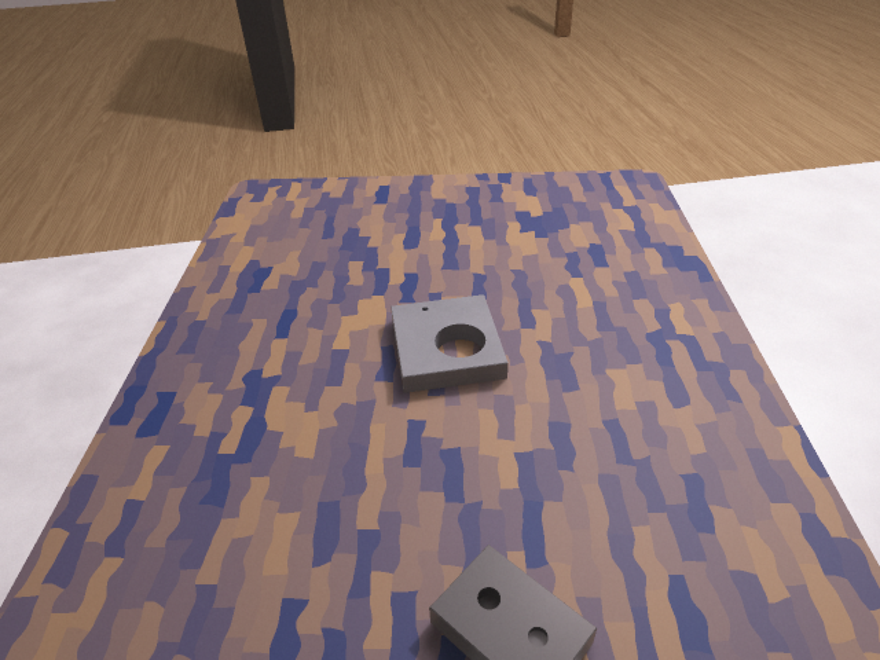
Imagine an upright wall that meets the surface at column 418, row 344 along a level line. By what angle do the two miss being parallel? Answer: about 90 deg
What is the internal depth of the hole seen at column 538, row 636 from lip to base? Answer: about 3 mm
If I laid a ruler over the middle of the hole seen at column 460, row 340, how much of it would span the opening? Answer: about 34 mm
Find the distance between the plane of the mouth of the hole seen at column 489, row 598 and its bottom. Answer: about 8 mm
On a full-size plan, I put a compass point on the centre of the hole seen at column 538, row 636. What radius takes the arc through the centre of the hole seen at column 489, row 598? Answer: about 27 mm
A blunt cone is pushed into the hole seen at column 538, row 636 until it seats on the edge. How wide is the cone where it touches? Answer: about 9 mm
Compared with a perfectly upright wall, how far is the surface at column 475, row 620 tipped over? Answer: about 90 deg
